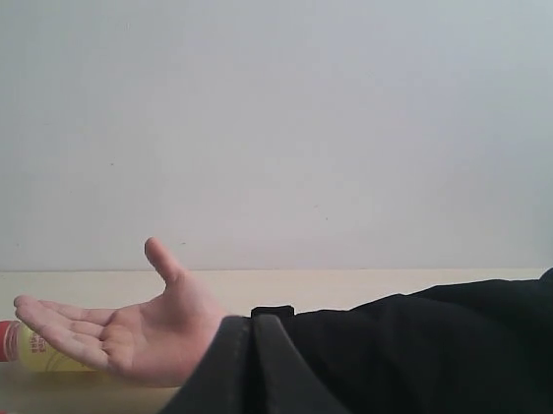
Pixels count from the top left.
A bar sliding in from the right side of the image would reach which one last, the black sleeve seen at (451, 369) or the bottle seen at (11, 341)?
The bottle.

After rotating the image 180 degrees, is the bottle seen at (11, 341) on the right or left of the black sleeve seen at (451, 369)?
Right.

